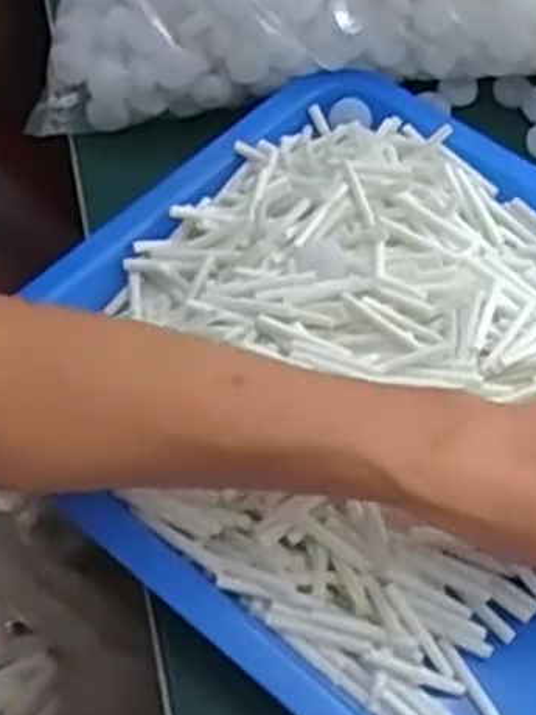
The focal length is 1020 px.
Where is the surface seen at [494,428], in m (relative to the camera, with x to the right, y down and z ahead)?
(0.077, 0.024, 0.339)

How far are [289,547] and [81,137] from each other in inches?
10.06

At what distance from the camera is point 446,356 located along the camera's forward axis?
41.9 centimetres

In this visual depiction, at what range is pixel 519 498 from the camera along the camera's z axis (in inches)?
13.05

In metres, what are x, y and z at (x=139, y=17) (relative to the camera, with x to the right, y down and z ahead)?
(-0.062, -0.165, 0.501)

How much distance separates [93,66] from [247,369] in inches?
9.06

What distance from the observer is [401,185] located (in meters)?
0.449

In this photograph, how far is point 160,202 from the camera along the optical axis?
1.547 feet

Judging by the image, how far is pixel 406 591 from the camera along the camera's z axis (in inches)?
15.06

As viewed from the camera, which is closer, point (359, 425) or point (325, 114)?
point (359, 425)

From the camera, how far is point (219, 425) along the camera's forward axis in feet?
1.103

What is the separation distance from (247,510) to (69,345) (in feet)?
0.326

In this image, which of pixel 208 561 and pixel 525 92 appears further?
pixel 525 92

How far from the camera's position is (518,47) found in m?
0.493

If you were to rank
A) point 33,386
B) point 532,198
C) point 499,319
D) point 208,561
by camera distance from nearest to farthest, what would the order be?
point 33,386 < point 208,561 < point 499,319 < point 532,198

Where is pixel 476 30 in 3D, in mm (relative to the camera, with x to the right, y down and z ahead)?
(103, -162, 492)

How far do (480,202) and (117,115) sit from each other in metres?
0.191

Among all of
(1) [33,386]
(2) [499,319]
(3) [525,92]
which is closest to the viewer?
(1) [33,386]

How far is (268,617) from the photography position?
38.0 centimetres

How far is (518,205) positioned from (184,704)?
0.264 meters

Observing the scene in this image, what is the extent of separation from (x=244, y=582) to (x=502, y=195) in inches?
8.77

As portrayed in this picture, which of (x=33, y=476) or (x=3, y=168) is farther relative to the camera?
(x=3, y=168)

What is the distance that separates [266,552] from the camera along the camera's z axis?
39.0 centimetres
